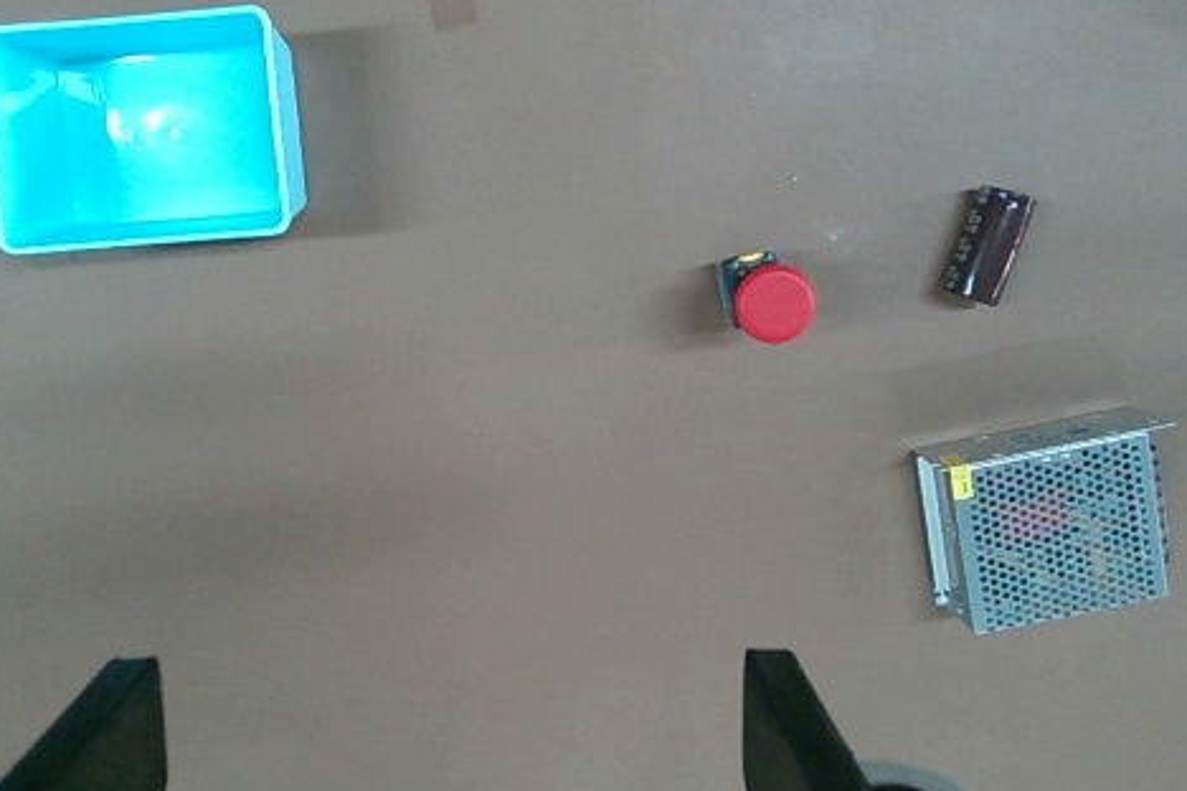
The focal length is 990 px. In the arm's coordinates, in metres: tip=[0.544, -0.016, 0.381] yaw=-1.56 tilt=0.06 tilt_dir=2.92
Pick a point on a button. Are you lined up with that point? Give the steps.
Button: pixel (769, 300)
Going straight down, the gripper lands at: (512, 310)
Gap right in the picture ≈ 0.127 m
Gap up in the picture ≈ 0.014 m
Picture right, in the arm's axes = (cos(yaw), sin(yaw)) = (cos(-1.56), sin(-1.56)) = (0.011, -1.000)
Picture up, in the arm's axes = (-sin(yaw), cos(yaw)) = (1.000, 0.011)
Move = gap right · picture right + gap up · picture up = 0.127 · (0.011, -1.000) + 0.014 · (1.000, 0.011) = (0.015, -0.127) m
Target = tip + move = (0.544, -0.016) + (0.015, -0.127) = (0.559, -0.143) m
Length of the move = √(0.015² + (-0.127)²) = 0.128 m
Lined up (within 0.02 m)? 0.128 ≥ 0.02, so no
